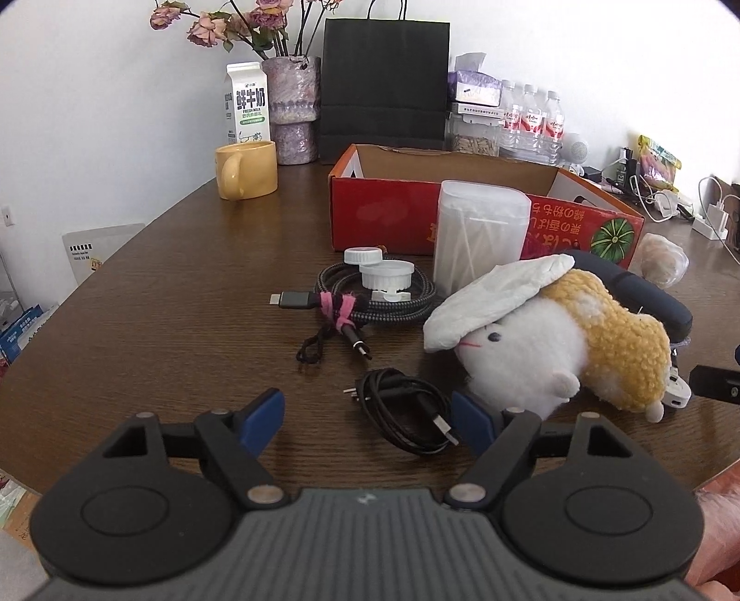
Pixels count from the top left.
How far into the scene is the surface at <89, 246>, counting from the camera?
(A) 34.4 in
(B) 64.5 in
A
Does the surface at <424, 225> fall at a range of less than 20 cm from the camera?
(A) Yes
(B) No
B
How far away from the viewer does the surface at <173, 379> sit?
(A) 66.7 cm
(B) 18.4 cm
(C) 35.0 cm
B
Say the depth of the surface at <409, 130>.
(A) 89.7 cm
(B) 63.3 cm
B
